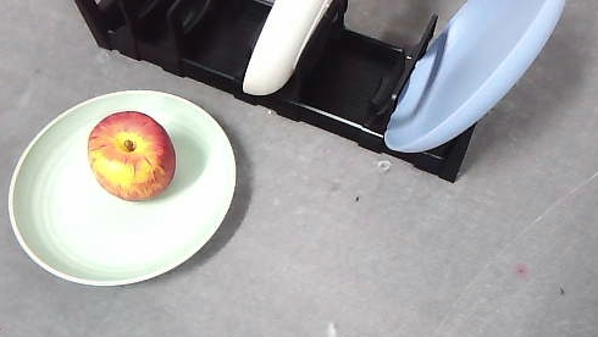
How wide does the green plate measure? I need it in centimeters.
19.8

